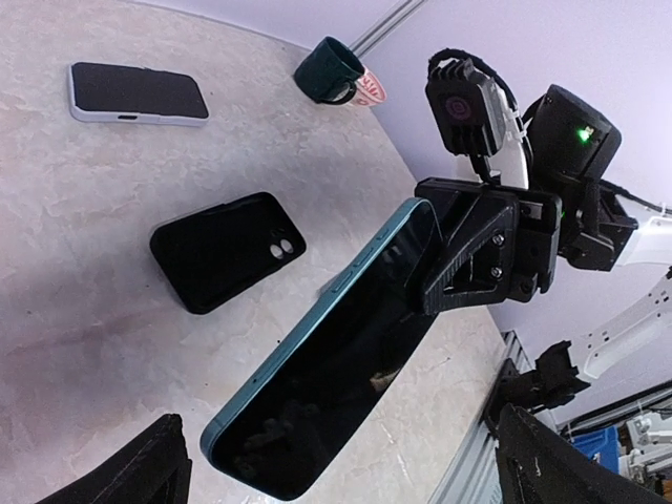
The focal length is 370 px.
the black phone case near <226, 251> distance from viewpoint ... 0.306 m
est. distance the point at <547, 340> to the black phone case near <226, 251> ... 0.702 m
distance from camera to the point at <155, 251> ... 0.255 m
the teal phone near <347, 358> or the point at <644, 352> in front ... the teal phone near <347, 358>
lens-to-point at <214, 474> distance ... 0.210 m
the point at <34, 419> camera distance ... 0.146 m
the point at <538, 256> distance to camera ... 0.200 m
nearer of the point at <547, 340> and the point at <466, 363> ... the point at <466, 363>
